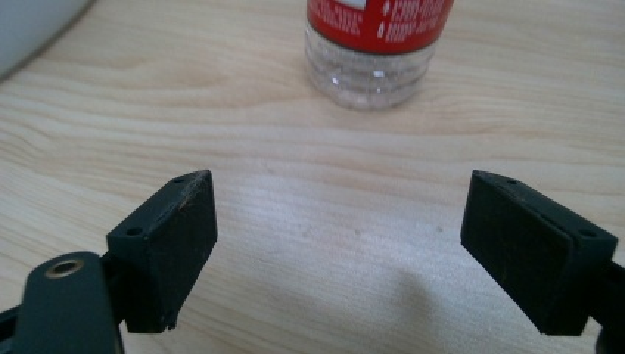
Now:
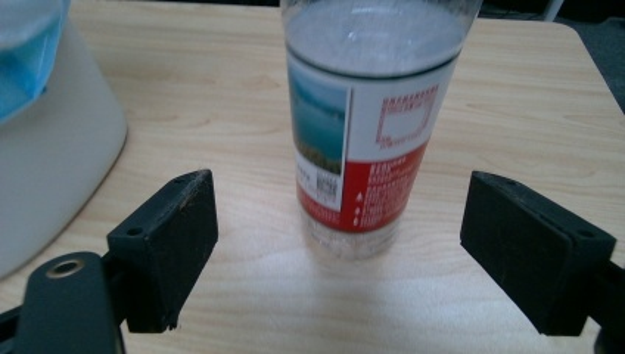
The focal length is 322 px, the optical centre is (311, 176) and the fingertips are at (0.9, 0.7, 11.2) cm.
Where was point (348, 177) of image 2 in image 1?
out of view
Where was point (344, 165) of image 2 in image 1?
out of view
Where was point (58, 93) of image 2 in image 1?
out of view
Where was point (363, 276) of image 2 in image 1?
[377, 129]
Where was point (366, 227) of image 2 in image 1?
[392, 47]
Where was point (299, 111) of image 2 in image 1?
out of view
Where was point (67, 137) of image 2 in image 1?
out of view
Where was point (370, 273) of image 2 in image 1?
[386, 127]
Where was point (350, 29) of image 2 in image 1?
out of view
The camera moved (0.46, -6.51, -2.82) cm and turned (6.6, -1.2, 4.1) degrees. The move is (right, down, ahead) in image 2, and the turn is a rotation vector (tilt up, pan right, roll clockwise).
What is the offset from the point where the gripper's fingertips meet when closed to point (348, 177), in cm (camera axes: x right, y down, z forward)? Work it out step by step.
Match in image 1: out of view, so can't triangulate
Depth ≈ 13.7 cm
Right of the camera = (x - centre x) × depth / focal length = (348 - 311) × 13.7 / 322 = 1.6 cm
Down from the camera = (y - centre y) × depth / focal length = (177 - 176) × 13.7 / 322 = 0.0 cm
Offset = (right, down, depth) - fingertips = (1.6, 0.0, 13.7) - (0.9, 0.7, 11.2) = (0.7, -0.7, 2.5) cm
Would the fingertips close on that exact spot? no
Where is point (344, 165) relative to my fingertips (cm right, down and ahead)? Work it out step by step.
Match in image 1: out of view, so can't triangulate
Depth ≈ 13.3 cm
Right of the camera = (x - centre x) × depth / focal length = (344 - 311) × 13.3 / 322 = 1.4 cm
Down from the camera = (y - centre y) × depth / focal length = (165 - 176) × 13.3 / 322 = -0.5 cm
Offset = (right, down, depth) - fingertips = (1.4, -0.5, 13.3) - (0.9, 0.7, 11.2) = (0.5, -1.2, 2.1) cm
Would the fingertips close on that exact spot? no
